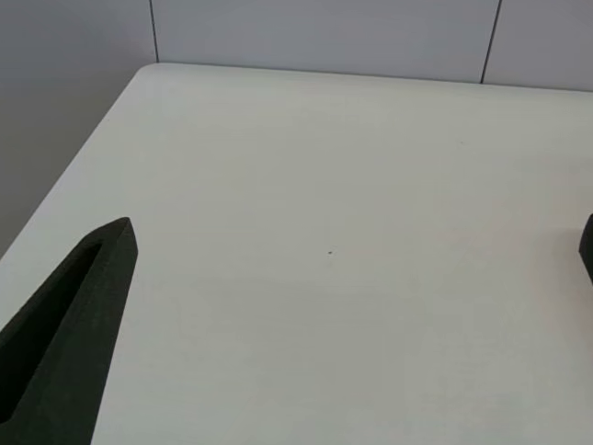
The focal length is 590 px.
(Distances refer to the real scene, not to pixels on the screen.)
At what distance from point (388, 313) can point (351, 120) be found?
27.5cm

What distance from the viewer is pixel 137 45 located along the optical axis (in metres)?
0.72

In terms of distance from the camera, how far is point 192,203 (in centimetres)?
49.3

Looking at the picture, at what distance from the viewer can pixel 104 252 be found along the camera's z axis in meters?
0.11

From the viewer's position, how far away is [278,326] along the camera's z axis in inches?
15.23

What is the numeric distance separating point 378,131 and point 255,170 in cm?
14.6

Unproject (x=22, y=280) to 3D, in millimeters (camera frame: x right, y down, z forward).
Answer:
(-187, 40, 413)

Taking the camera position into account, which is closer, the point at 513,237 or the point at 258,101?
the point at 513,237

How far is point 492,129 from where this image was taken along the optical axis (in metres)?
0.63

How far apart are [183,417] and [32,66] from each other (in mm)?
571

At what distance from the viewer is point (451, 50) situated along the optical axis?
0.69 metres

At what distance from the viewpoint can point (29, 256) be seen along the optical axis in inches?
17.02

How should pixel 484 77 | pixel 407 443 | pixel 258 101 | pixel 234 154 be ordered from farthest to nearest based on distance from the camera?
pixel 484 77, pixel 258 101, pixel 234 154, pixel 407 443

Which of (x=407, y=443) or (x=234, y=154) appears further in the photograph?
(x=234, y=154)

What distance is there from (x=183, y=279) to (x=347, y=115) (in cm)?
29.2

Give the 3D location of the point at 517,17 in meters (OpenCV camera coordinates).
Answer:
(0.247, -0.228, 0.665)

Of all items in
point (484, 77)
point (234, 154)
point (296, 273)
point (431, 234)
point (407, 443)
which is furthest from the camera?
point (484, 77)

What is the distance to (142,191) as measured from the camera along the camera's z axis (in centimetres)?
50.2

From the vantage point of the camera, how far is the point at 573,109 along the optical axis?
67.4cm

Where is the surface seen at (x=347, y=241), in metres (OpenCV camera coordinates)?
(0.041, 0.015, 0.462)

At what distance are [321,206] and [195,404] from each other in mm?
213

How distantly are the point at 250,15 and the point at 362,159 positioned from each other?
241mm
